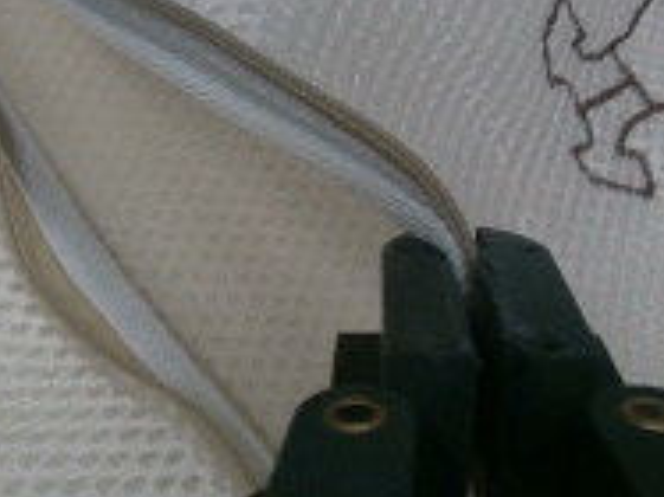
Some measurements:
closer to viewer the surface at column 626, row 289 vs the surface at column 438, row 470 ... The surface at column 438, row 470.
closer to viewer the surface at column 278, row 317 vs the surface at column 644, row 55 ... The surface at column 278, row 317.
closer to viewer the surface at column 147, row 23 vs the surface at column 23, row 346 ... The surface at column 23, row 346.
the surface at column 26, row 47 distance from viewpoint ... 6.0 in.
